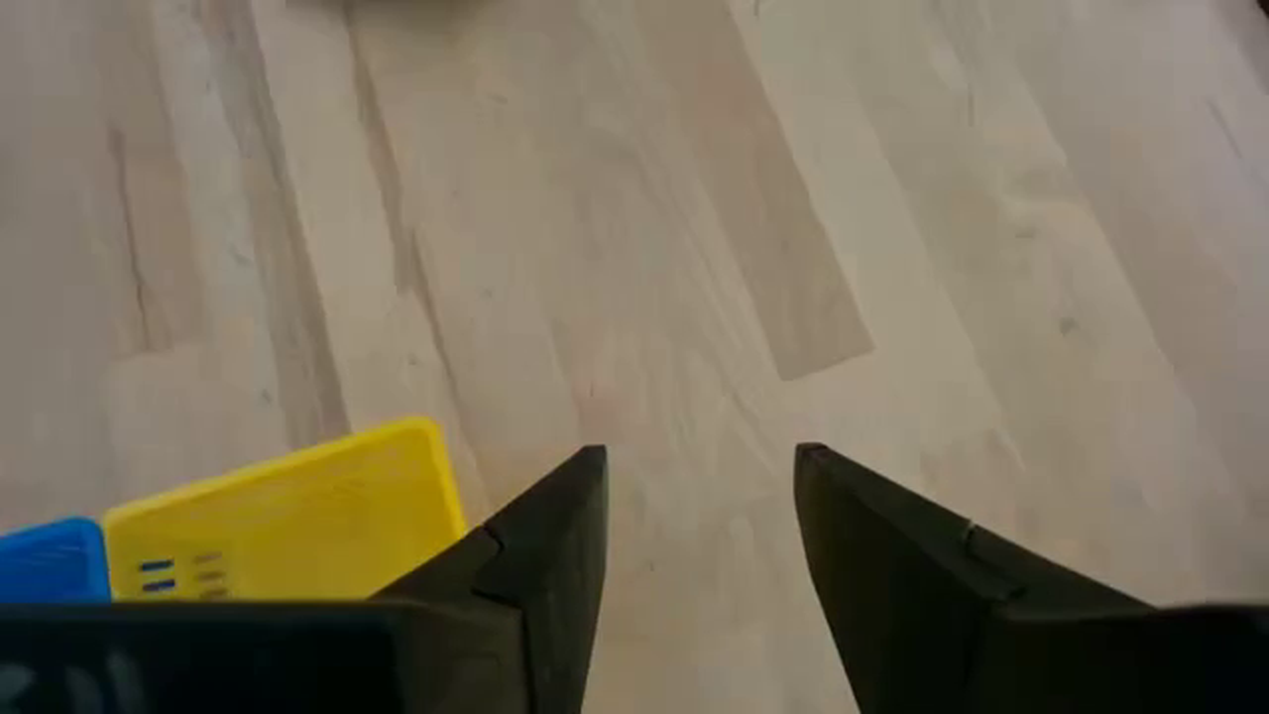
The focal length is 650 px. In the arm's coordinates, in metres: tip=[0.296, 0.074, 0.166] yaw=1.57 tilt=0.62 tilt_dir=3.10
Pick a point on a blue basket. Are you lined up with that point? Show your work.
Blue basket: at (54, 572)
Going straight down, the gripper lands at: (652, 509)
Error right in the image ≈ -0.204 m
Error up in the image ≈ -0.023 m
Image right, in the arm's axes = (cos(yaw), sin(yaw)) = (cos(1.57), sin(1.57)) = (0.001, 1.000)
Image up, in the arm's axes = (-sin(yaw), cos(yaw)) = (-1.000, 0.001)
Move = error right × image right + error up × image up = -0.204 × (0.001, 1.000) + (-0.023) × (-1.000, 0.001) = (0.023, -0.204) m
Target = tip + move = (0.296, 0.074) + (0.023, -0.204) = (0.319, -0.130) m
Distance to move = √(0.023² + (-0.204)²) = 0.205 m
Lined up (within 0.02 m)? 0.205 ≥ 0.02, so no
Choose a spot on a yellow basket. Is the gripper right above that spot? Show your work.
Yellow basket: at (310, 526)
Going straight down, the gripper lands at: (652, 509)
Error right in the image ≈ -0.138 m
Error up in the image ≈ -0.007 m
Image right, in the arm's axes = (cos(yaw), sin(yaw)) = (cos(1.57), sin(1.57)) = (0.001, 1.000)
Image up, in the arm's axes = (-sin(yaw), cos(yaw)) = (-1.000, 0.001)
Move = error right × image right + error up × image up = -0.138 × (0.001, 1.000) + (-0.007) × (-1.000, 0.001) = (0.007, -0.138) m
Target = tip + move = (0.296, 0.074) + (0.007, -0.138) = (0.303, -0.064) m
Distance to move = √(0.007² + (-0.138)²) = 0.138 m
Lined up (within 0.02 m)? 0.138 ≥ 0.02, so no
